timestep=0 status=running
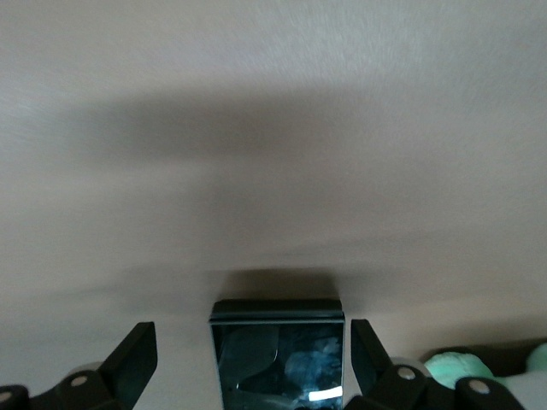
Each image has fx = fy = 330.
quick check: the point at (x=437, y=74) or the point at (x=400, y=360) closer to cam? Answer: the point at (x=437, y=74)
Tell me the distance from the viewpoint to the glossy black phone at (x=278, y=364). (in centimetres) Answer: around 18.0 centimeters
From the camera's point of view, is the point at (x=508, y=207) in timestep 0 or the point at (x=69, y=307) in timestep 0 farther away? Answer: the point at (x=69, y=307) in timestep 0
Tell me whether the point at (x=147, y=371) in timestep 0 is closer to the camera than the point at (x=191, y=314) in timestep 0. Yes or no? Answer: yes
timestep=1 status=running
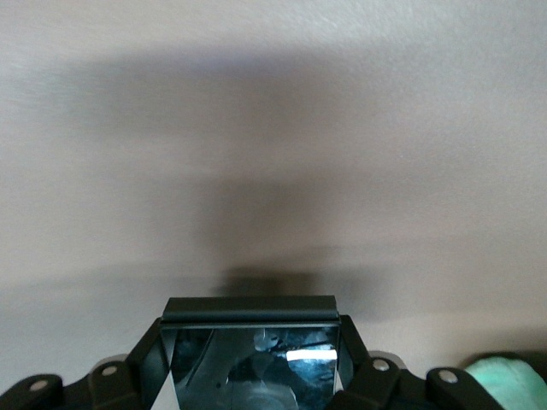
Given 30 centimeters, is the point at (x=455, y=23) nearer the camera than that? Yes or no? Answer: yes
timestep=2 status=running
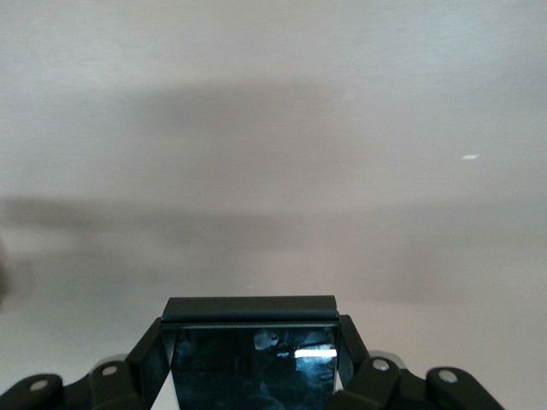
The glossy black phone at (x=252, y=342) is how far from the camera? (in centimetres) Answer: around 13.6 centimeters
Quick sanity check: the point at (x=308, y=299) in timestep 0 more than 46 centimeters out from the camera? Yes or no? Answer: no
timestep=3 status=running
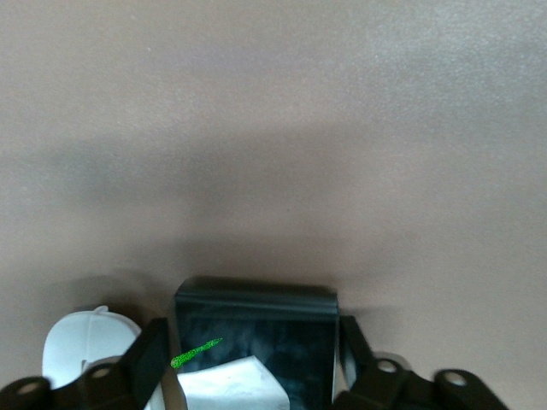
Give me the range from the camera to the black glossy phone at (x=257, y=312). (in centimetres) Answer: around 13.5 centimeters
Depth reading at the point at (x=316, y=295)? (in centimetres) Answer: around 14.2 centimeters
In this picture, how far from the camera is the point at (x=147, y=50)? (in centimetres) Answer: around 14.0 centimeters
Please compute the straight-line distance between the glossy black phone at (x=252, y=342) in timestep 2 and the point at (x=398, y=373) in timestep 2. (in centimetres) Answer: around 5.8 centimeters
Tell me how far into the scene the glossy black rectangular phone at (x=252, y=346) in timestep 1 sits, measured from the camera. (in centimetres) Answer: around 13.4 centimeters
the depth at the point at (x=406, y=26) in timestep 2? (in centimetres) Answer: around 21.1 centimeters
